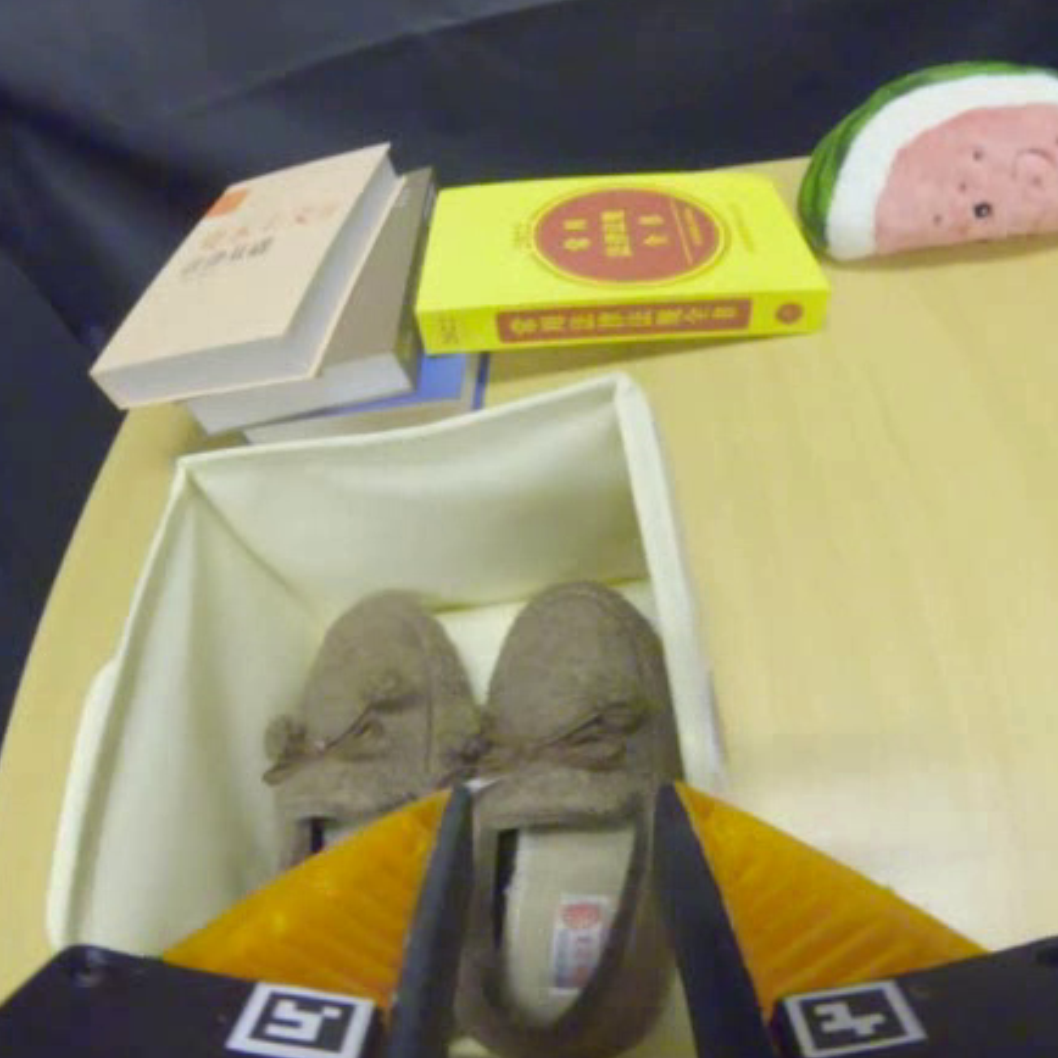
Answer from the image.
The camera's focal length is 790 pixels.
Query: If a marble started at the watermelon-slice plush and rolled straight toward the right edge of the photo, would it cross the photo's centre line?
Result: no
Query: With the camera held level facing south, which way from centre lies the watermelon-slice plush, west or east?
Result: west
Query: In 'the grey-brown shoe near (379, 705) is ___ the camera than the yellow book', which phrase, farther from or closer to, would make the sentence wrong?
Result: farther from
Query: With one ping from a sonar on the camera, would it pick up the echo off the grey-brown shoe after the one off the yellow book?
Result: no
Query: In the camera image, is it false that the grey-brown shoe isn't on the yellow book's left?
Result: yes
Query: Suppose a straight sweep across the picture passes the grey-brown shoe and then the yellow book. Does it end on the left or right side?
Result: right
